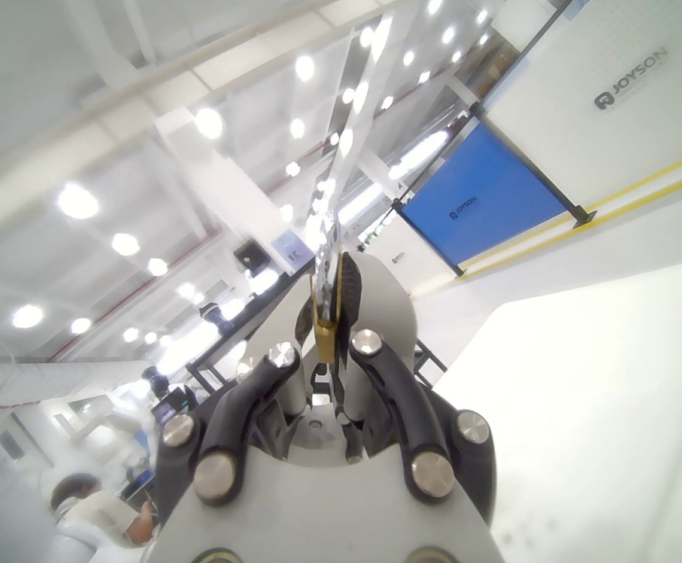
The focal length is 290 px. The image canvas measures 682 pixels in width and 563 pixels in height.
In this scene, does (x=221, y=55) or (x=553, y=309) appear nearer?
(x=553, y=309)

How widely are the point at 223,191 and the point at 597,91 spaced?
3649mm

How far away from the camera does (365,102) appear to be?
18.170 feet

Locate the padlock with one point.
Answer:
(325, 336)

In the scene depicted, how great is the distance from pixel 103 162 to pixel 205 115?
57.19 inches

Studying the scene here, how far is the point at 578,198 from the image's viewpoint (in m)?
2.047

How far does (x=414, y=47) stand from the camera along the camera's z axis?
5.620m

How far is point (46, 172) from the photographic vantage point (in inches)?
108.85

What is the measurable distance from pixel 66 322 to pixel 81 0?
4.976m

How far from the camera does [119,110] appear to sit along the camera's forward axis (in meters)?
3.041

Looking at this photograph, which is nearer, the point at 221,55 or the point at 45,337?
the point at 221,55

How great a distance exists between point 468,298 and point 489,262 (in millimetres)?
554

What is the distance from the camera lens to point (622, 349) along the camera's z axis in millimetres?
335

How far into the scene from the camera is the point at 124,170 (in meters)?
3.662

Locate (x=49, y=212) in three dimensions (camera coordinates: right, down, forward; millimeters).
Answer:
(-3677, -877, 3338)

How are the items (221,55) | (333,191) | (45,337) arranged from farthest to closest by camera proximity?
(333,191)
(45,337)
(221,55)

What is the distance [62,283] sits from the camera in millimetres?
4264

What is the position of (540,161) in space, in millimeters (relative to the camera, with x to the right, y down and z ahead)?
(1448, -872, 2054)
